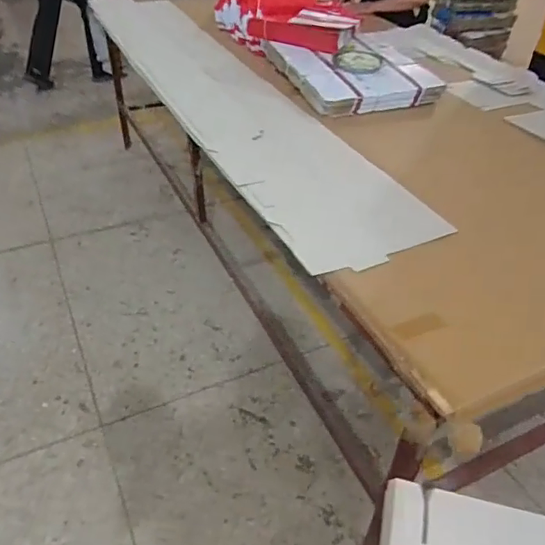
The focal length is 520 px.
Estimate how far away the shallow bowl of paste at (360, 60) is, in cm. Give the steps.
Edge pixels: (332, 62), (383, 62)
Physical size ≈ 17.0 cm
Size in the image = 383 − 332 = 51 px
Depth = focal length × physical size / size in the image = 520 × 17.0 / 51 = 173.3 cm
